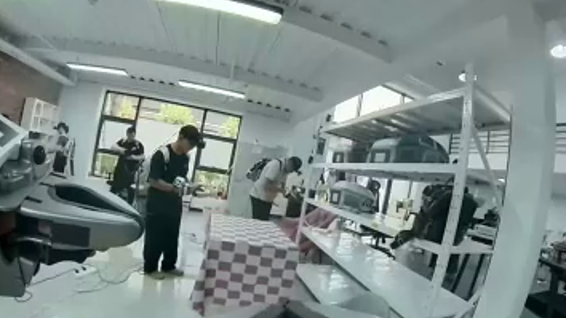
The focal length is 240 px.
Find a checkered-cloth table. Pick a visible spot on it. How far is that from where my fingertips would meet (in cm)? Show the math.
Where the fingertips would meet: at (276, 296), depth ≈ 10.7 cm
Checkered-cloth table: at (247, 256), depth ≈ 152.6 cm
Forward = object depth - fingertip depth = 152.6 - 10.7 = 141.9 cm
Right of the fingertips ≈ -28.5 cm
Down from the fingertips ≈ 43.0 cm
Straight-line distance = √(forward² + right² + down²) = √(141.9² + (-28.5)² + 43.0²) = 151.0 cm
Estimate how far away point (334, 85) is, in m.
3.74
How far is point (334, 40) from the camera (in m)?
2.25
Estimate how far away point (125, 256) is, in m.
2.34
